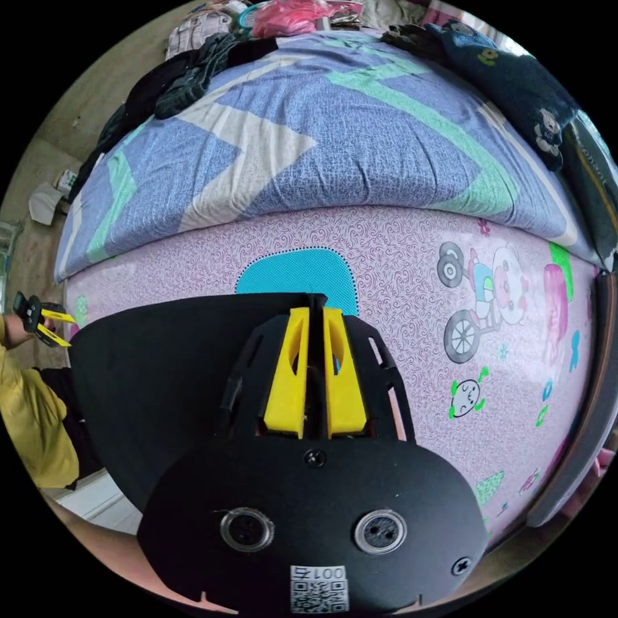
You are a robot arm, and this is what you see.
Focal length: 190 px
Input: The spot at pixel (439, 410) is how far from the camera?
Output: 15.2 centimetres
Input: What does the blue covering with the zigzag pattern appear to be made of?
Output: Woven fabric
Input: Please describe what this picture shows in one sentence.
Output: A fisheye view shows a black gripper with yellow fingers above a pink patterned surface with cartoon designs, with a blue zigzag-patterned cover behind it and a person in yellow at the left holding another gripper.
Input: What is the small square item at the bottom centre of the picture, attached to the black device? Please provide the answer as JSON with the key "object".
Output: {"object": "QR code label"}
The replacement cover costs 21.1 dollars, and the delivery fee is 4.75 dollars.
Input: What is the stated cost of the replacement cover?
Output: The replacement cover costs 21.1 dollars.
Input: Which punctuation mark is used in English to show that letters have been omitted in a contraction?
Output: The apostrophe is used to show omitted letters in a contraction.
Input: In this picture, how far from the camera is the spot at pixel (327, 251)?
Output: 17.5 centimetres
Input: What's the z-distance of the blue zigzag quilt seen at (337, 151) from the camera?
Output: 15.1 centimetres
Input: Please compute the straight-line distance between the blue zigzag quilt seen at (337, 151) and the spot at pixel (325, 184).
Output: 4.4 centimetres
